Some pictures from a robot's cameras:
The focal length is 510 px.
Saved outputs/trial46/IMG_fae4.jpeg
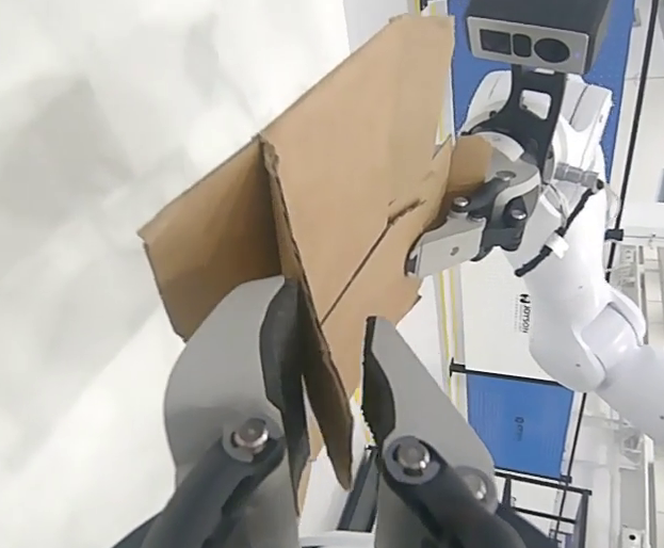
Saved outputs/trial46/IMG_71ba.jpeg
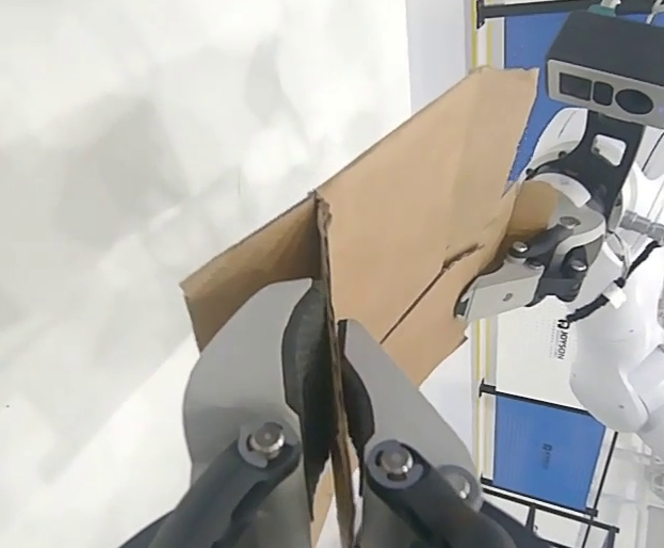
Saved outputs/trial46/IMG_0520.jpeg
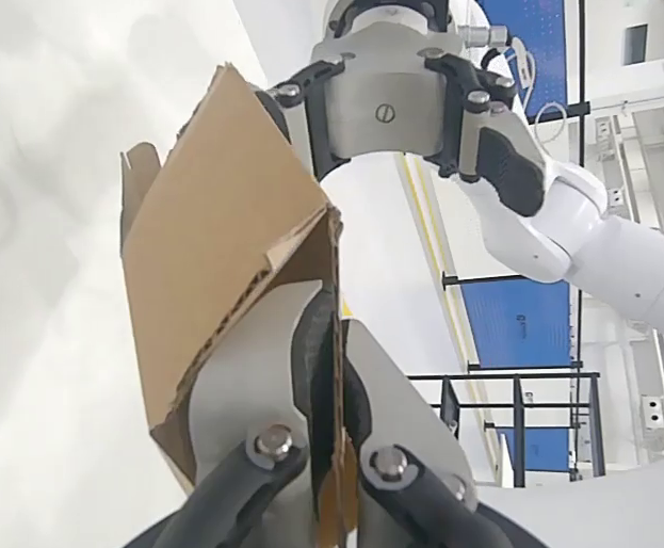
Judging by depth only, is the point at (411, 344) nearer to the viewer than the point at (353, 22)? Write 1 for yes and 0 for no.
0
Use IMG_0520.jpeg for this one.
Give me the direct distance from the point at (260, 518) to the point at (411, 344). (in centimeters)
334 centimetres
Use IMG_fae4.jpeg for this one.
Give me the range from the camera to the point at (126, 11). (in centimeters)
32 centimetres
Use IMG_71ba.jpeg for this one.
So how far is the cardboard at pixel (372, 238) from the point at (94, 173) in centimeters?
18 centimetres
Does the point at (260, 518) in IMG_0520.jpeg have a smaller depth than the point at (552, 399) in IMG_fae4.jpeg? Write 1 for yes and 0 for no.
1
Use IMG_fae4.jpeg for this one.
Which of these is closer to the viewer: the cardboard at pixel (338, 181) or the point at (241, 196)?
the point at (241, 196)
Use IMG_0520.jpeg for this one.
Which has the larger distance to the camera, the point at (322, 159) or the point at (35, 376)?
the point at (35, 376)
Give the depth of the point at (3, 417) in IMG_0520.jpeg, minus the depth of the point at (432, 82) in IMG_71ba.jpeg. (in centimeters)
-212 centimetres
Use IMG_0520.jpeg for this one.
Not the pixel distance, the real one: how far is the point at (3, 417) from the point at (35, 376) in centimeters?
3 centimetres
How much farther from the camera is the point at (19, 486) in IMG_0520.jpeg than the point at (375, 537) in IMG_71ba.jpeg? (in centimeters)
21 centimetres
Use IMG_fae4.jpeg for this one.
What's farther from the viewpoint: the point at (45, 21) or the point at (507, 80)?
the point at (507, 80)
